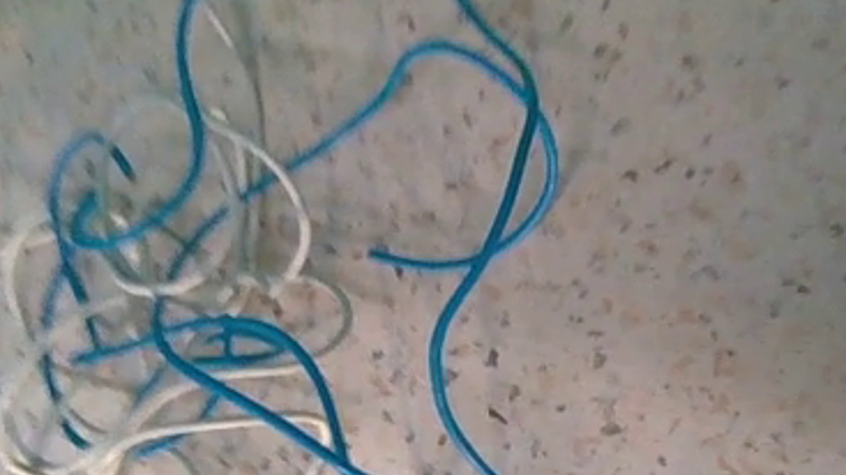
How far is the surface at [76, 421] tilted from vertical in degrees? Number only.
88

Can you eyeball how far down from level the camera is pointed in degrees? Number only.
61

